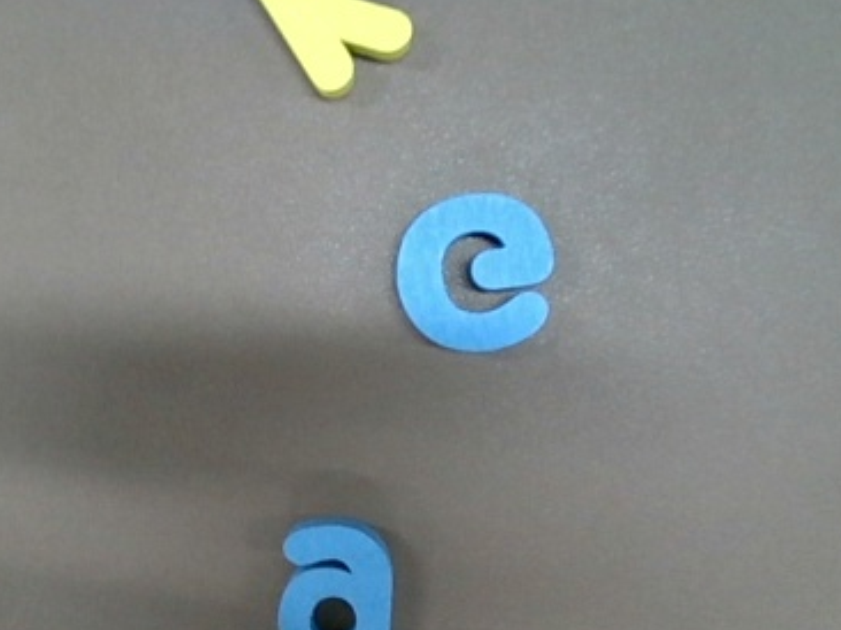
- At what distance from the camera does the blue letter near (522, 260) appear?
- 17.3 centimeters
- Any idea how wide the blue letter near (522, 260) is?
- 3.0 centimeters
